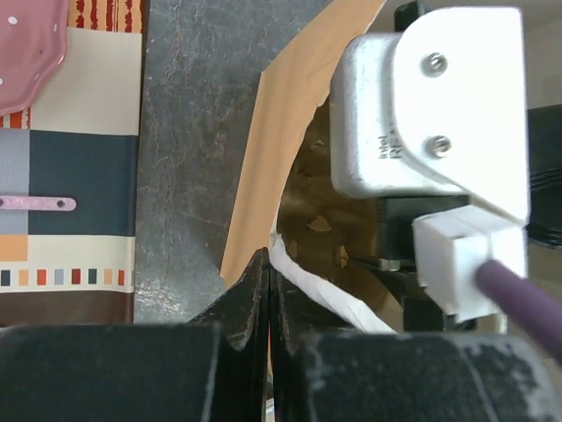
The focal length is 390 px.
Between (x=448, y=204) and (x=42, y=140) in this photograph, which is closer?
(x=448, y=204)

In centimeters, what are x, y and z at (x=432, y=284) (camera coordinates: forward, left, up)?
(8.7, -3.4, -1.7)

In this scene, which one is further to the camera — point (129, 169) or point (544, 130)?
point (129, 169)

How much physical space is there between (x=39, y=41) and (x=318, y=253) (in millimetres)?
299

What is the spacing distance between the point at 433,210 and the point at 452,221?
0.035 ft

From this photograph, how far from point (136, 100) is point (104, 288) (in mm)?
176

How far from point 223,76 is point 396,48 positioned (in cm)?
31.1

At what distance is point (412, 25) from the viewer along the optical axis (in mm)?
93

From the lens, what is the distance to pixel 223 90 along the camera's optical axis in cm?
37.7

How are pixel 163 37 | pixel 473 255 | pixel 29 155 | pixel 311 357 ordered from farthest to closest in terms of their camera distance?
1. pixel 163 37
2. pixel 29 155
3. pixel 473 255
4. pixel 311 357

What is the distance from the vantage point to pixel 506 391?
0.031 m

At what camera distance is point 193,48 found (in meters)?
0.366

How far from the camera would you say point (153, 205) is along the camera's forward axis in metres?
0.364

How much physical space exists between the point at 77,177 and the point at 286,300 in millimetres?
313

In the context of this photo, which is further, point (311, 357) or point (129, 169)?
point (129, 169)

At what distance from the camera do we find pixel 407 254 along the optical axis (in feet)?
0.321

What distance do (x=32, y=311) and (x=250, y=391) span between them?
14.28 inches

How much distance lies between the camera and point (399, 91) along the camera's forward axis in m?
0.091

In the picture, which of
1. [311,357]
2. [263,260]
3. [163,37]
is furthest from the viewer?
[163,37]

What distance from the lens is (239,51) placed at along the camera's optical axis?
37.9 cm

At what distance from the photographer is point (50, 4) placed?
318 millimetres

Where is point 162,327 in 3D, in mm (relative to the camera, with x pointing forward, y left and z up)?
(34, 10, -10)

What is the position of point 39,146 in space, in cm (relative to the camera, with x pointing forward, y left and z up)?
(33.1, 21.1, 5.7)
